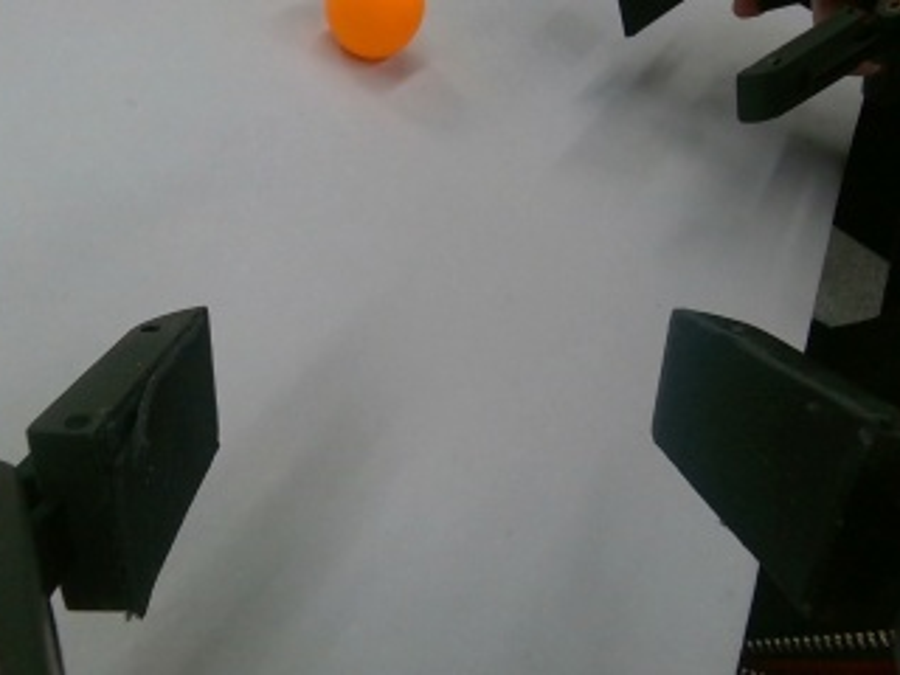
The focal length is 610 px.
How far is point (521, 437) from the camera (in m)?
0.179
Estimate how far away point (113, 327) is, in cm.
16.4
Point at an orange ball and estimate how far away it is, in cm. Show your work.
Pixel: (375, 35)
Opposite edges: (333, 30), (417, 30)
Apparent span = 417 − 333 = 84 px
Physical span ≈ 3.4 cm
Depth = focal length × physical span / apparent span = 610 × 3.4 / 84 = 24.7 cm
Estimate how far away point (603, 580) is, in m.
0.162
